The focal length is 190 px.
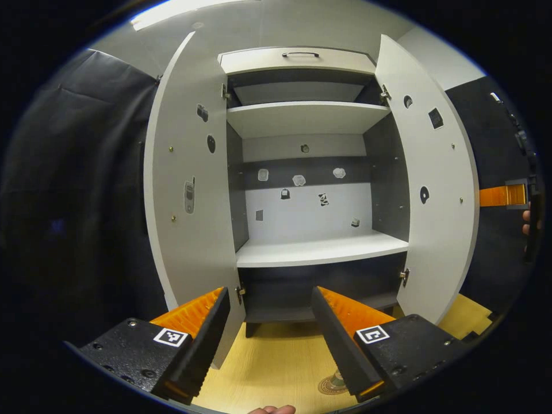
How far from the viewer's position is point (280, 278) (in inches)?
26.04

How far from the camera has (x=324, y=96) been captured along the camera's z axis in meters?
0.578

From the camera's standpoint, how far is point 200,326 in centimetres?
8.0

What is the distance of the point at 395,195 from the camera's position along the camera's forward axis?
1.528 feet

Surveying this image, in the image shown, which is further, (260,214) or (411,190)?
(260,214)

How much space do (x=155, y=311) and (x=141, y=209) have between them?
56.9 centimetres

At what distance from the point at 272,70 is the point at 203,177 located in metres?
0.430

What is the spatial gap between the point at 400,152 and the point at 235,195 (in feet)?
1.620

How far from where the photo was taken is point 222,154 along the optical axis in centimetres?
37.6

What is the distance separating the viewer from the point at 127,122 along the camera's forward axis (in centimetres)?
51.1

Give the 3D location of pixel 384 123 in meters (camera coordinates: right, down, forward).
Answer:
(0.342, -0.296, 0.444)

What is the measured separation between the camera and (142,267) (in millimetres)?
610

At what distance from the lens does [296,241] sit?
59.4cm

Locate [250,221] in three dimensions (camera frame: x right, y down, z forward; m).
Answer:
(-0.095, 0.062, 0.673)

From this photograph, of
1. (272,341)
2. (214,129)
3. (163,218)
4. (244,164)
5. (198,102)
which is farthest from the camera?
(244,164)

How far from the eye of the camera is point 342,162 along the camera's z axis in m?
0.646

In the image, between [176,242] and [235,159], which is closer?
[176,242]

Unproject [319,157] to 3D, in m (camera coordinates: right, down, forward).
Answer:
(0.165, -0.210, 0.648)

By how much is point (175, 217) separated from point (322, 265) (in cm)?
59.8

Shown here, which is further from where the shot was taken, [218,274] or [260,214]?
[260,214]

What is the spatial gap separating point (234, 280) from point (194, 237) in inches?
7.99

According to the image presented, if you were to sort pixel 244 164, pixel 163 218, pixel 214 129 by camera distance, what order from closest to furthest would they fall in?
pixel 163 218 < pixel 214 129 < pixel 244 164

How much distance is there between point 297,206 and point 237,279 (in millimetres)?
371
